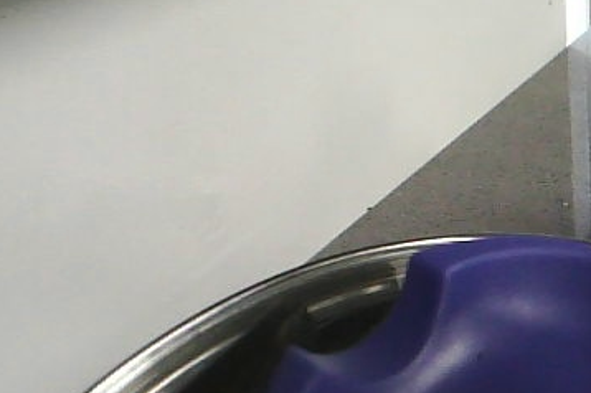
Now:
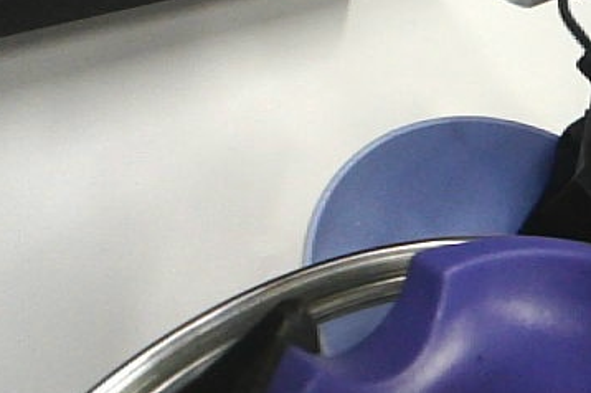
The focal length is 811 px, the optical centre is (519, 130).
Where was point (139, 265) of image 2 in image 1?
[75, 214]
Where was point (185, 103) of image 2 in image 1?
[95, 42]
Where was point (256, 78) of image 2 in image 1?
[169, 9]
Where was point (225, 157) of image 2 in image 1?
[149, 95]
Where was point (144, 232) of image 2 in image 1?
[74, 180]
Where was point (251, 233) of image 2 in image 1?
[191, 171]
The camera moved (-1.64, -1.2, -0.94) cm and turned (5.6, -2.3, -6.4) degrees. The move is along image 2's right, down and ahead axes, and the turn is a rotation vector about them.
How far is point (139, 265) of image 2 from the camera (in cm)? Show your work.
Same point in image 1: (75, 214)
Lens distortion: small
With the camera's turn undone = (75, 214) rotated by (-5.6, 2.3, 6.4) degrees = (101, 244)
Shift in x = 101 - 139 = -38 px
Pixels from centre = 101 - 519 = -418 px
Depth = (focal length * move right - pixels from centre * move ahead) / shift = (811 * (-1.64) - (-418) * (-0.94)) / (-38) = (-1330.04 - 392.92) / (-38) = -1722.96 / (-38) = 45.3 cm
